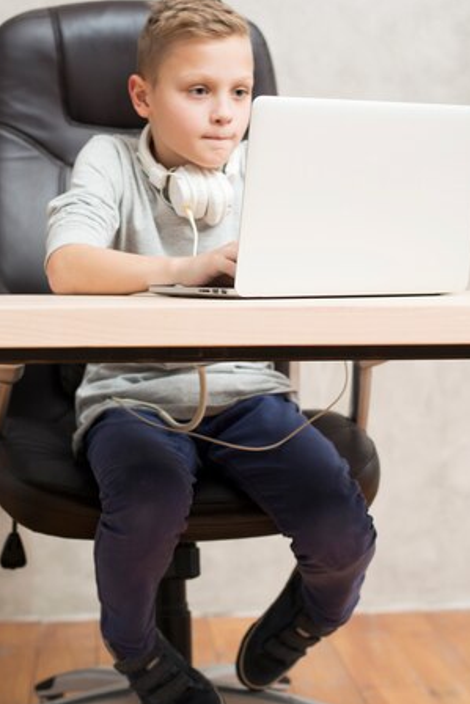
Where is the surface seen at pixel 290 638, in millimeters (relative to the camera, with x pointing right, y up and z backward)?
(72, -375, -1737)

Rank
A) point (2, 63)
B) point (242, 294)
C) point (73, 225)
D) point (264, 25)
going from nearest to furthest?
point (242, 294)
point (73, 225)
point (2, 63)
point (264, 25)

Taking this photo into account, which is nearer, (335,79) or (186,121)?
(186,121)

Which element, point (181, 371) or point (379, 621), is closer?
point (181, 371)

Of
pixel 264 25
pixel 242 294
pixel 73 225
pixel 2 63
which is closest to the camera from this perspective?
pixel 242 294

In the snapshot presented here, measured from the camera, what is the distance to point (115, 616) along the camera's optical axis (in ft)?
5.11

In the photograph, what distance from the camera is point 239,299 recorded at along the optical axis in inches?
46.9

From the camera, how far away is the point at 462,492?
269 centimetres

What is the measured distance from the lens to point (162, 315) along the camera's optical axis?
103cm

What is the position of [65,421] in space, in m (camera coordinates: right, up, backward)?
(-0.24, -0.10, -1.92)

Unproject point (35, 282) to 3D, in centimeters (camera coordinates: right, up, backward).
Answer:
(-29, 10, -194)

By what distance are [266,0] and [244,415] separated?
1108mm

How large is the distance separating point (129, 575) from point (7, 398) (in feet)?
0.94

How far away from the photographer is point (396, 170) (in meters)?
1.22

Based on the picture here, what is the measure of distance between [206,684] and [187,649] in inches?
8.4

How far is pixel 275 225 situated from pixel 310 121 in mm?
95

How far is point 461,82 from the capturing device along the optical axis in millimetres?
2581

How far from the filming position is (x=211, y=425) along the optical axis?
5.58 feet

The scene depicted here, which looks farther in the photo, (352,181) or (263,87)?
(263,87)

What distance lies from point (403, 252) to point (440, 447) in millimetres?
1472

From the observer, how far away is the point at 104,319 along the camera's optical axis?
102 centimetres

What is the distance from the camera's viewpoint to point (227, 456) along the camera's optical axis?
64.9 inches

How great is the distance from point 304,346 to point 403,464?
1641mm
